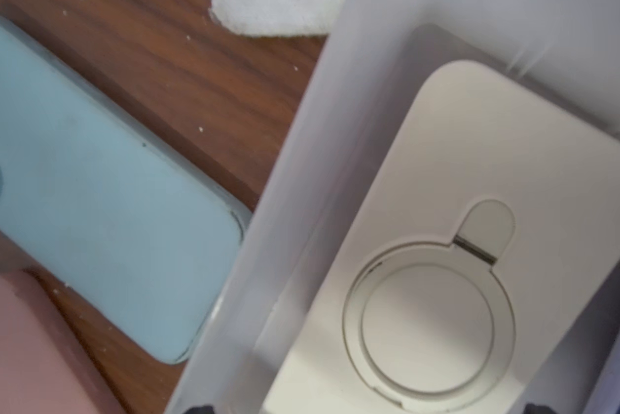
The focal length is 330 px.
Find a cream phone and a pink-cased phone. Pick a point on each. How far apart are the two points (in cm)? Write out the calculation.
Cream phone: pixel (505, 210), depth ≈ 10.9 cm
Pink-cased phone: pixel (5, 352), depth ≈ 16.4 cm
Offset across the image ≈ 22.9 cm
Depth offset = 16.4 − 10.9 = 5.5 cm
Total distance = √(offset across the image² + depth offset²) = √(22.9² + 5.5²) = 23.6 cm
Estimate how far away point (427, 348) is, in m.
0.117
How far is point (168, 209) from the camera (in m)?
0.136
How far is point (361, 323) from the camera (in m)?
0.121
